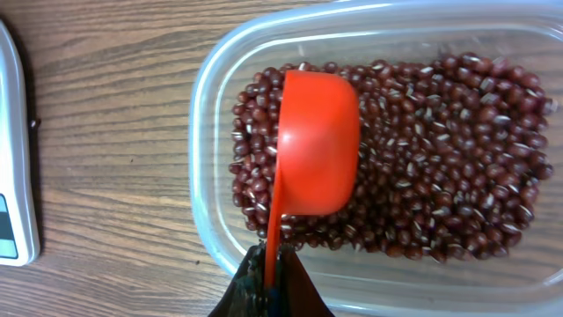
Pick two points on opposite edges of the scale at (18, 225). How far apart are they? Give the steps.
True size ≈ 16.3 cm
Opposite edges: (19, 60), (19, 265)
Size in the image = 265 − 60 = 205 px
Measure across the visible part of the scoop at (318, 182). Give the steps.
True size ≈ 3.0 cm
Opposite edges: (275, 178), (352, 186)
Size in the image = √((352 − 275)² + (186 − 178)²) = 77 px
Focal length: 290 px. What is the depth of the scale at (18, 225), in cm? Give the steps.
Depth = focal length × true size / size in the image = 290 × 16.3 / 205 = 23.1 cm
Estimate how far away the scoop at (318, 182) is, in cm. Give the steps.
Depth = focal length × true size / size in the image = 290 × 3.0 / 77 = 11.3 cm
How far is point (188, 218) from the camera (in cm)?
20.7
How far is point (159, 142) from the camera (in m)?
0.209
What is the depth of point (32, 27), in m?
0.229
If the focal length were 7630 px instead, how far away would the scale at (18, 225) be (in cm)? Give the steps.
Depth = focal length × true size / size in the image = 7630 × 16.3 / 205 = 606.7 cm
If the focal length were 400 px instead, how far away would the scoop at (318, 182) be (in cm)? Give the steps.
Depth = focal length × true size / size in the image = 400 × 3.0 / 77 = 15.6 cm
